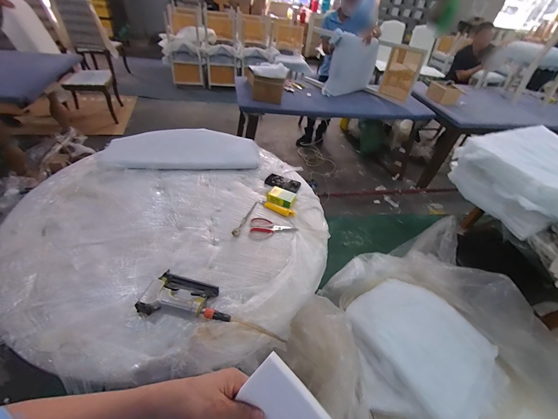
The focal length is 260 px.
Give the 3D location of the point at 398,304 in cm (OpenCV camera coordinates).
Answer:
(59.7, 47.3, 128.0)

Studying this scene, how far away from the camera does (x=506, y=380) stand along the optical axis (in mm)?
1177

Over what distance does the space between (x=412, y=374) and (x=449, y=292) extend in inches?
21.07

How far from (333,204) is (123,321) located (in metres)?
1.91

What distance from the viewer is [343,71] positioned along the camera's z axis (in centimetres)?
227.6

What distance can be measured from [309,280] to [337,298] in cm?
78.2

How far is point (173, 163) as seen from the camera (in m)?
1.22

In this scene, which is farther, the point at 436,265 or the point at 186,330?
the point at 436,265

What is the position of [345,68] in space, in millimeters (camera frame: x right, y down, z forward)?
(579, -1234, 2255)

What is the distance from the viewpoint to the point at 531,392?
114.6 cm

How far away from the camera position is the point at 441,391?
1025mm

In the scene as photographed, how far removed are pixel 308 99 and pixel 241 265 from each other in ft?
6.21

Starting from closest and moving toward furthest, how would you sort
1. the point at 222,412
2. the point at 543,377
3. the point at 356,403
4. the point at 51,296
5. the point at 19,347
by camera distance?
1. the point at 222,412
2. the point at 19,347
3. the point at 51,296
4. the point at 356,403
5. the point at 543,377

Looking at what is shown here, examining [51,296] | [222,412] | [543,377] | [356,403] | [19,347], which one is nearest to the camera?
[222,412]

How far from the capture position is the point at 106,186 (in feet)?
3.55

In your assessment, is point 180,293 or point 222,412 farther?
point 180,293

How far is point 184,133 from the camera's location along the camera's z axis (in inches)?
54.14

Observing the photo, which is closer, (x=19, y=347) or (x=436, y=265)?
(x=19, y=347)

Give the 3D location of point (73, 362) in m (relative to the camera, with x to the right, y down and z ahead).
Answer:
(-0.506, 0.377, 0.633)

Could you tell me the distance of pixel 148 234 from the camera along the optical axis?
91.9 centimetres

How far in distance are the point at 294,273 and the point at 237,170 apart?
626 millimetres

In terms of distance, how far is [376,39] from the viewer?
2.23m

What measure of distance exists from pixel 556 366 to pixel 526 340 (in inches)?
5.33
